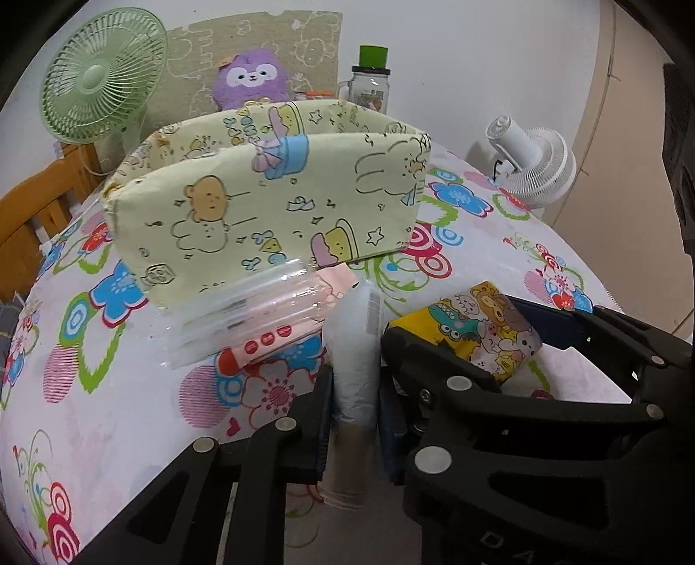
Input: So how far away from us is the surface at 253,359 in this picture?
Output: 13.7 centimeters.
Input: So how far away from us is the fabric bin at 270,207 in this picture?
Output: 13.4 centimeters.
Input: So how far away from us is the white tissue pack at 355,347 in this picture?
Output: 10.2 centimeters.
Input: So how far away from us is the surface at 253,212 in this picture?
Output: 13.1 centimeters.
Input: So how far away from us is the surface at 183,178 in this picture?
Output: 10.0 centimeters.
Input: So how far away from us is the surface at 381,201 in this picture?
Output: 16.7 centimeters.
